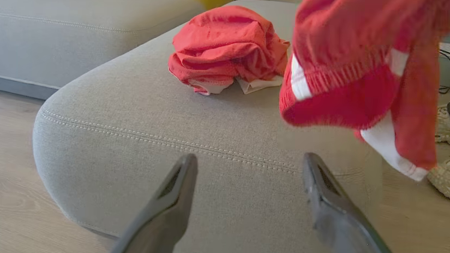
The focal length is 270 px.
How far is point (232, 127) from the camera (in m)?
0.375
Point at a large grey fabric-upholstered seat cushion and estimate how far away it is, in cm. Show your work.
Pixel: (125, 119)
Edge pixels: (64, 86), (317, 239)
Size in the image = sqrt((317 - 64)**2 + (239 - 86)**2) = 296 px
True size ~ 46.2 cm
Depth = focal length * true size / size in the image = 270 * 46.2 / 296 = 42.1 cm
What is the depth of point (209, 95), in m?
0.419
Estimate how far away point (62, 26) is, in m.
0.759
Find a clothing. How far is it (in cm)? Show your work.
Pixel: (229, 47)
Edge pixels: (226, 6), (230, 84)
Size in the image = sqrt((230 - 226)**2 + (84 - 6)**2) = 78 px
True size ~ 10.2 cm
Depth = focal length * true size / size in the image = 270 * 10.2 / 78 = 35.3 cm
